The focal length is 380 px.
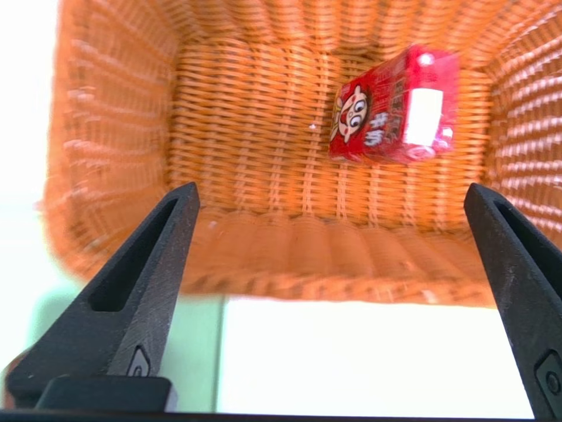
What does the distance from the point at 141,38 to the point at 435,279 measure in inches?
9.05

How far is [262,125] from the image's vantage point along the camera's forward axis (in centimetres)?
28.3

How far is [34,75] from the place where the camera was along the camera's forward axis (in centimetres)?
29.4

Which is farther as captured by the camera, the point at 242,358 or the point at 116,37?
the point at 242,358

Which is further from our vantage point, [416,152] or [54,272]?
[54,272]

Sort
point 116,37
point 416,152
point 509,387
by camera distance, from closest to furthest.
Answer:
point 416,152, point 116,37, point 509,387

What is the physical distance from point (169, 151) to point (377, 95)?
15.4cm

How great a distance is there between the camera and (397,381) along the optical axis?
0.281 metres

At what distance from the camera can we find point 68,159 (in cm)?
20.1

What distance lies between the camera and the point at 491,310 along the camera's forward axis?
0.282 metres

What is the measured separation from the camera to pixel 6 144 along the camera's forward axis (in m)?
0.291

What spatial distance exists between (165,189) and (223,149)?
1.99 inches

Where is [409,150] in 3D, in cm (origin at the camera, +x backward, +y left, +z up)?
(-18.2, -6.2, 2.9)

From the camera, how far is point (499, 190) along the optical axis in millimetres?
268

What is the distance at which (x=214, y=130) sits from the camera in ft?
0.924

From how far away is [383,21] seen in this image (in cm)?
25.4

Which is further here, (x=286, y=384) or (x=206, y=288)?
(x=286, y=384)

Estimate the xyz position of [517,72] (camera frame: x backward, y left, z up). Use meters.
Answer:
(-0.262, -0.169, 0.099)

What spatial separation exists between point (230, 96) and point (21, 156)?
0.534 ft

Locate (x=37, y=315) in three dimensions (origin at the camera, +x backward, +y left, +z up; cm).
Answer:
(-28.3, 17.7, -7.6)

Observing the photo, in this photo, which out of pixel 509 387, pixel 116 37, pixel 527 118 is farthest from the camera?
pixel 509 387

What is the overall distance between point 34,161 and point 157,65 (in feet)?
0.394

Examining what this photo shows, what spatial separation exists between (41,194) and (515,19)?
35.0cm
